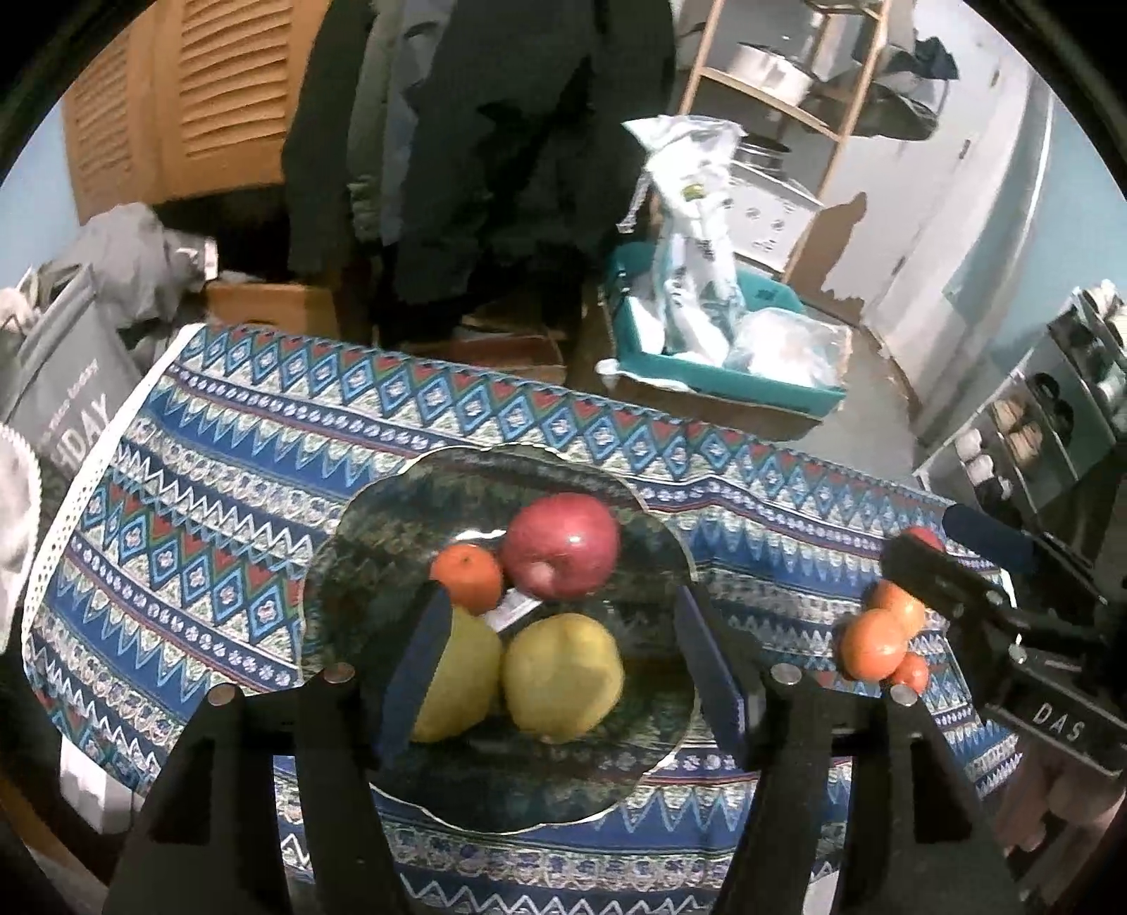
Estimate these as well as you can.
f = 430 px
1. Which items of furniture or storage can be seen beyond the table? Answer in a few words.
Louvered wooden doors, teal bin, wooden shelf, shoe rack
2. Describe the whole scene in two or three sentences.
A table covered with a blue patterned cloth holds a clear scalloped plate of fruit, with more fruit lying at the right. Black gripper jaws reach in from the bottom, and another gripper is visible on the right. Behind the table are dark hanging clothes, a teal bin with plastic bags, and a wooden shelf.
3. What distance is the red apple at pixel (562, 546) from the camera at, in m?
0.247
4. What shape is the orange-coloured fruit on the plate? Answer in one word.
Round
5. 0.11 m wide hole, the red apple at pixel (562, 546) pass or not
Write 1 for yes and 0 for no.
1
